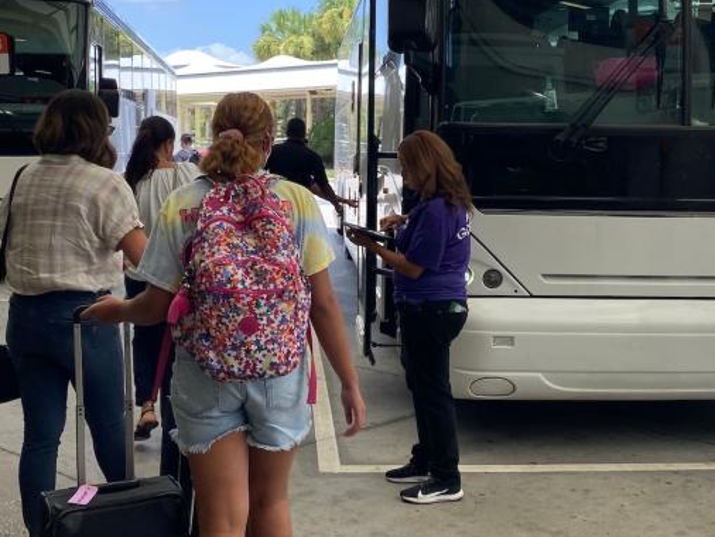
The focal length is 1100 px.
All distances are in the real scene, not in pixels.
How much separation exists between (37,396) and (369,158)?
3.71m

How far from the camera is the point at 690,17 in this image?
18.0 ft

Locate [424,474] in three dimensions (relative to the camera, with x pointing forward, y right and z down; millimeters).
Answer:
(5387, 327, 991)

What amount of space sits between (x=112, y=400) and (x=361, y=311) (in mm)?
4376

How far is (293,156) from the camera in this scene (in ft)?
34.1

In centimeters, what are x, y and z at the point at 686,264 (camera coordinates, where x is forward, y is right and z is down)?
(559, 168, -2)

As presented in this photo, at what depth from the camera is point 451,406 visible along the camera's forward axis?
16.8 ft

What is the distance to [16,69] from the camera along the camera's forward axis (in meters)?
12.2

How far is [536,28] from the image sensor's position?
18.0 feet

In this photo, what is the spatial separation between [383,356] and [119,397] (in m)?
4.61

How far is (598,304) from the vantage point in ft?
18.3

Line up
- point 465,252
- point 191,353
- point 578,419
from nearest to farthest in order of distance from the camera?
point 191,353 → point 465,252 → point 578,419

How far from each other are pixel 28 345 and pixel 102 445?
475mm

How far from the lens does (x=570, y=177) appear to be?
5512mm

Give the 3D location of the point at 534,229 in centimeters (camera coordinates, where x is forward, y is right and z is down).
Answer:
(557, 90, -20)

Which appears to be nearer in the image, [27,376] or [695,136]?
[27,376]

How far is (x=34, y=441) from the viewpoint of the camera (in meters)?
4.07

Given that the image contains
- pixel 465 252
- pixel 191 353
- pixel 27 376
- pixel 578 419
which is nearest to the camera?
pixel 191 353

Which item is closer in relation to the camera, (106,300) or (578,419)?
(106,300)

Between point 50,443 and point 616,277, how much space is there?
2.94 meters

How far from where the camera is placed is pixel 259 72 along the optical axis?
41621 mm

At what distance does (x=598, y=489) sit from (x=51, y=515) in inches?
116

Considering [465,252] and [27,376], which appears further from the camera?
[465,252]
